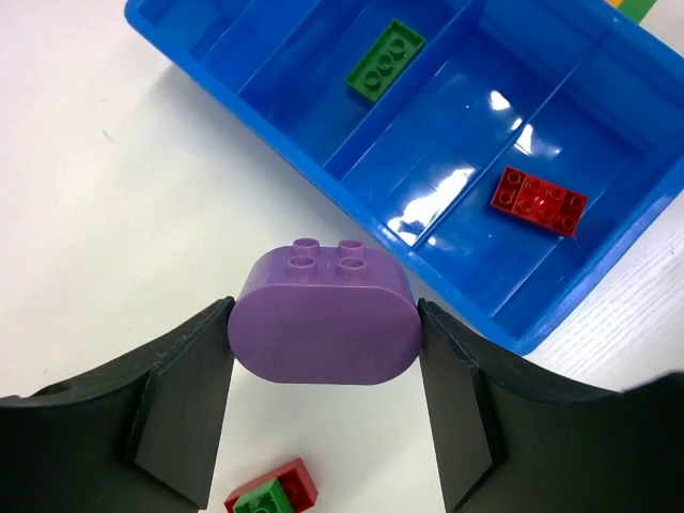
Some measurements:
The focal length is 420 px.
**Question:** When you look at this photo, can you tell me which of the two, point (264, 220) or point (188, 422), is positioned farther away from the camera that took it?
**Answer:** Point (264, 220)

**Question:** When you look at this photo, can you tell me which of the two, point (109, 372) or point (215, 375), is positioned farther away from the camera that took it?
**Answer:** Point (215, 375)

**Question:** When you look at this photo, can you tell me which of the two, point (506, 230) or point (74, 60), is positioned farther away from the camera that took it?
**Answer:** Point (74, 60)

**Question:** Could you estimate how far point (159, 134) is from the camera? Round it.
**Answer:** Approx. 36 cm

**Question:** Any idea how far point (264, 220) is from point (188, 422)? Round it.
**Answer:** Approx. 26 cm

**Question:** What distance separates point (159, 134) from point (506, 230)? Round it.
**Answer:** Approx. 30 cm

**Question:** For the log: distance between point (74, 60) and point (215, 375)? Round it.
**Answer:** Approx. 39 cm

